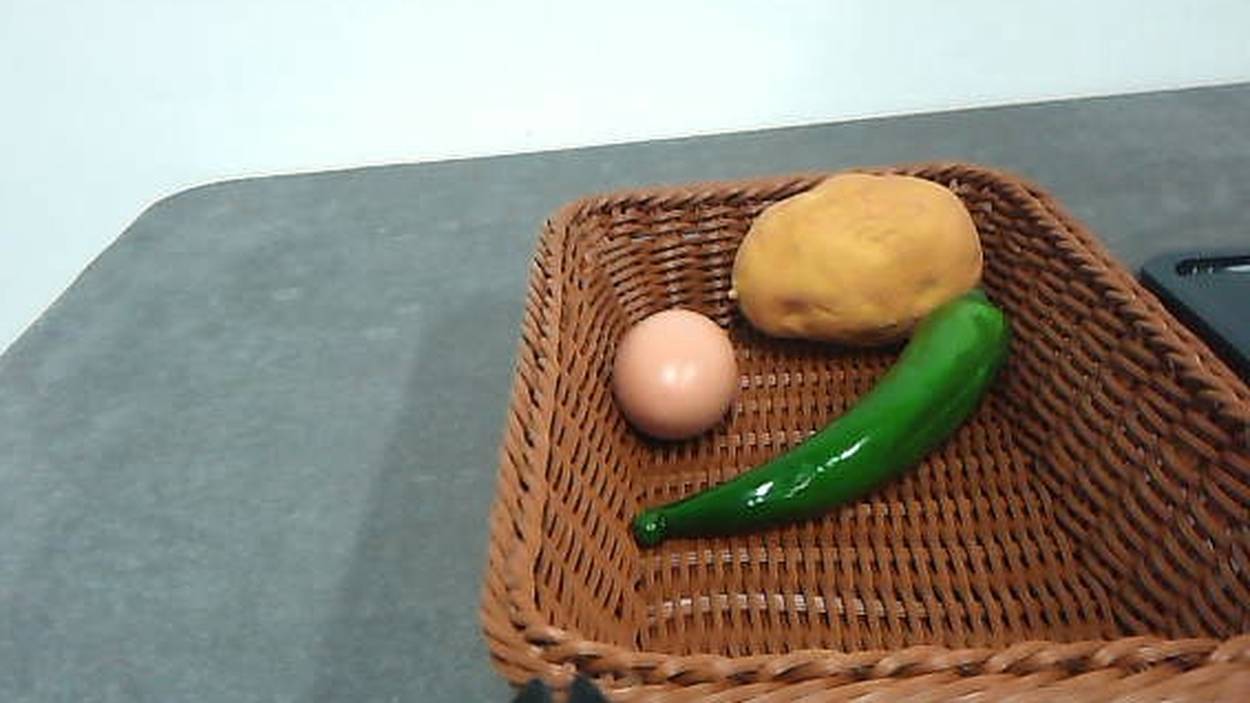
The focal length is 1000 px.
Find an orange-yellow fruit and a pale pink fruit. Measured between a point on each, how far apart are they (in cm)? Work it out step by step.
Orange-yellow fruit: at (857, 259), depth ≈ 36.2 cm
Pale pink fruit: at (676, 372), depth ≈ 33.7 cm
Difference across the image ≈ 8.1 cm
Depth difference = 36.2 - 33.7 = 2.5 cm
Total distance = √(difference across the image² + depth difference²) = √(8.1² + 2.5²) = 8.5 cm
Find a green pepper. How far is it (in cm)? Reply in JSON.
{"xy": [842, 438], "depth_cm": 31.2}
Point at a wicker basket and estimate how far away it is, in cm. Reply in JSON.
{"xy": [875, 688], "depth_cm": 19.3}
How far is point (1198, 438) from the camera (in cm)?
26.5
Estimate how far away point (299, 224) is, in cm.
63.6
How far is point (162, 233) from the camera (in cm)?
65.0
